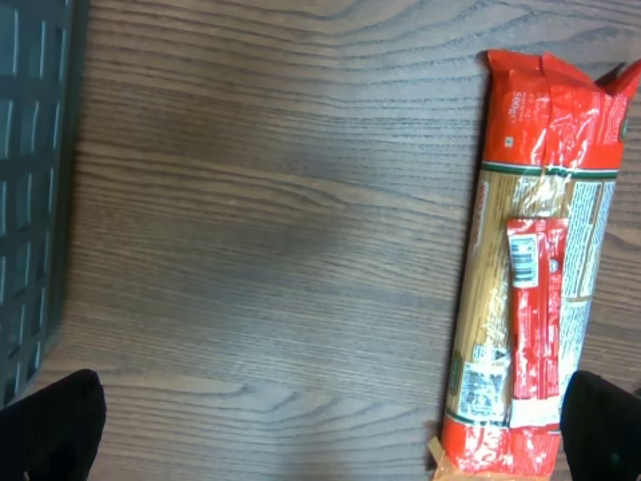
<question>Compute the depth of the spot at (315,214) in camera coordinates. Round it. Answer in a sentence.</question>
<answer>That's 29 cm.</answer>
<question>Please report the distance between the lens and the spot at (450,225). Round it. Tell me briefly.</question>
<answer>Estimated at 29 cm.</answer>
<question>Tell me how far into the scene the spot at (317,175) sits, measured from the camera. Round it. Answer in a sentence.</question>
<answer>The spot at (317,175) sits about 29 cm away.</answer>
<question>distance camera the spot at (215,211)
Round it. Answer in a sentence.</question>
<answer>The spot at (215,211) sits about 29 cm away.</answer>
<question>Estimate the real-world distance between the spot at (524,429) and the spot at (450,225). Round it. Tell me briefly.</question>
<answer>15 cm or so.</answer>
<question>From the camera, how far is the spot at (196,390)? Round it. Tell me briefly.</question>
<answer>About 33 cm.</answer>
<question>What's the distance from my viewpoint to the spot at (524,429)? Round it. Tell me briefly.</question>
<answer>30 cm, roughly.</answer>
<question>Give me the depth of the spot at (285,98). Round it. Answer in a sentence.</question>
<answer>The depth is 27 cm.</answer>
